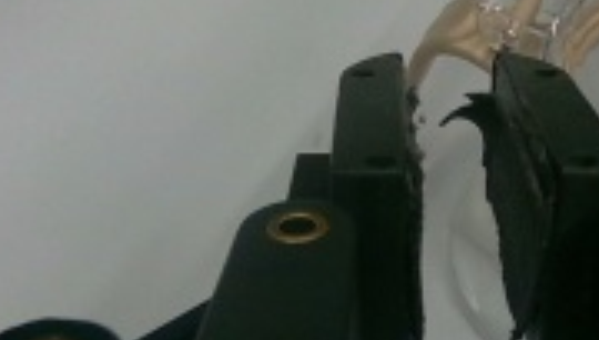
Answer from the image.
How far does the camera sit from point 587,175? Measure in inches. The camera depth at point 587,175 is 3.0 inches.
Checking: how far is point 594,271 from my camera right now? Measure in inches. The range from the camera to point 594,271 is 3.2 inches.
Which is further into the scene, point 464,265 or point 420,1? Given point 464,265 and point 420,1, the farther one from the lens is point 420,1.
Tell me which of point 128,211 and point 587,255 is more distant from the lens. Comparing point 128,211 with point 587,255, the object at greater depth is point 128,211.
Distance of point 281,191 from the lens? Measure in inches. Seen from the camera, point 281,191 lies at a depth of 9.8 inches.
